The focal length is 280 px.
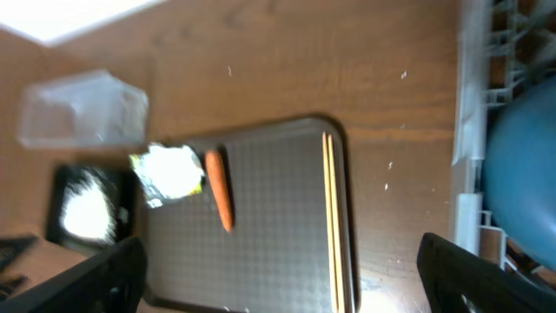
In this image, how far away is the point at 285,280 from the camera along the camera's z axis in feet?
1.346

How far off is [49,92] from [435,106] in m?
0.806

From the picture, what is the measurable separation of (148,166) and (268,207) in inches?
9.53

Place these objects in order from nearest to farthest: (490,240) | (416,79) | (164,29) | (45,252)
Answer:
1. (490,240)
2. (416,79)
3. (164,29)
4. (45,252)

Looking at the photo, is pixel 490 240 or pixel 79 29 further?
pixel 79 29

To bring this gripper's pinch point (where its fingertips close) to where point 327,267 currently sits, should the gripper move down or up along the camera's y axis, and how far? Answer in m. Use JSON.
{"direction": "down", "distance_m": 0.118}

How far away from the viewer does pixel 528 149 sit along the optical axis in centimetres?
22.8

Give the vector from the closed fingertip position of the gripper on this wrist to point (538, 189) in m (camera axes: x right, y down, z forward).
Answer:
(0.208, -0.008, 0.126)

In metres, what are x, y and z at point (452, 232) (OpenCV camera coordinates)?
(0.206, 0.090, 0.325)

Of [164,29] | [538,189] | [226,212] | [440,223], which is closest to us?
[538,189]

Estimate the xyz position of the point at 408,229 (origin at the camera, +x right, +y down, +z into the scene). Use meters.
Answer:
(0.165, 0.091, 0.347)

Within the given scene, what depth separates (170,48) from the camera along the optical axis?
1.948 feet

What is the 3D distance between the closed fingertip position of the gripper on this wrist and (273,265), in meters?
0.353

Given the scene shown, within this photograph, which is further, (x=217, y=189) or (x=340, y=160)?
(x=217, y=189)

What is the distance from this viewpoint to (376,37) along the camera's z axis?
0.394m

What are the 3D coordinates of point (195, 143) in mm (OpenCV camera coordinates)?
(-149, -22, 522)

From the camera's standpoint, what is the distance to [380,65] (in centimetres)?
38.6

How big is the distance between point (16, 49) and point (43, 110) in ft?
1.138

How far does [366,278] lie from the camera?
1.189ft

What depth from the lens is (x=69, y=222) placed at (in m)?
0.681

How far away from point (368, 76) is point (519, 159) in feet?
0.689

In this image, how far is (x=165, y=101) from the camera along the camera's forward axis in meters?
0.581

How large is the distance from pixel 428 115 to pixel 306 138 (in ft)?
0.538

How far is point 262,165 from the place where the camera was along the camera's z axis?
17.75 inches

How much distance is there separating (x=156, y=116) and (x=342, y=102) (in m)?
0.389

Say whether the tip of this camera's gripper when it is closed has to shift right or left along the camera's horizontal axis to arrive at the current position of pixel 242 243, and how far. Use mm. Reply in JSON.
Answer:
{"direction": "left", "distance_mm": 52}

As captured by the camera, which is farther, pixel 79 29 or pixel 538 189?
pixel 79 29
